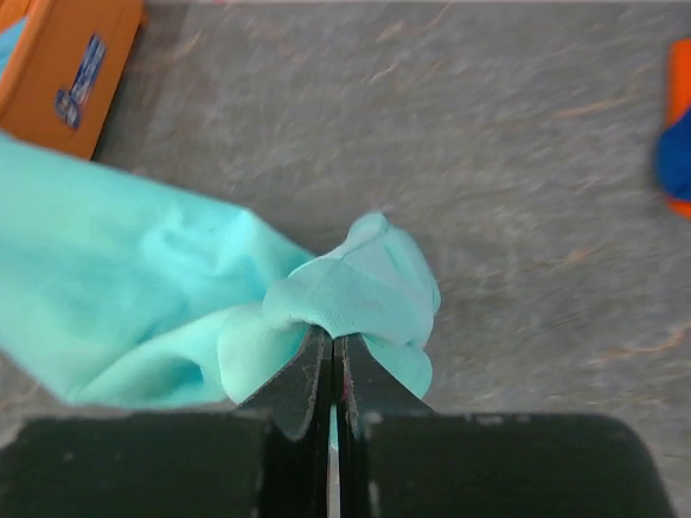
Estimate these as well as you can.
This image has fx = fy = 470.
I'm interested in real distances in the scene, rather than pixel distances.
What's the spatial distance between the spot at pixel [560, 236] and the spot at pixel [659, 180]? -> 11.9 centimeters or so.
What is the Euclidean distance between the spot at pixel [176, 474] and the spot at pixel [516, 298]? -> It comes to 47.1 centimeters.
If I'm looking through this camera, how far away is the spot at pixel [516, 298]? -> 46.5 centimeters or so.
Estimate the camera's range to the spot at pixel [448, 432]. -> 3.3 centimeters from the camera.
